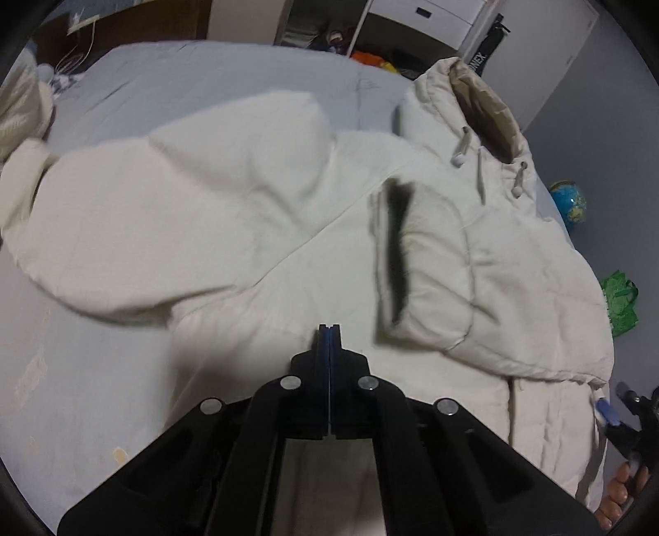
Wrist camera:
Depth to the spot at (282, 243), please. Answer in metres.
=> 0.145 m
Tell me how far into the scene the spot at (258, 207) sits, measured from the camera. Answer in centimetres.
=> 15.2 cm
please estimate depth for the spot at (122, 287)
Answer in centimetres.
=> 11.0 cm
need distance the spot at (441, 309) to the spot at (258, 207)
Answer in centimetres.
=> 12.2 cm
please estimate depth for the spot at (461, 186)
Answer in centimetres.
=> 24.7 cm
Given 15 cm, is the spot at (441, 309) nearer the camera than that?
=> Yes
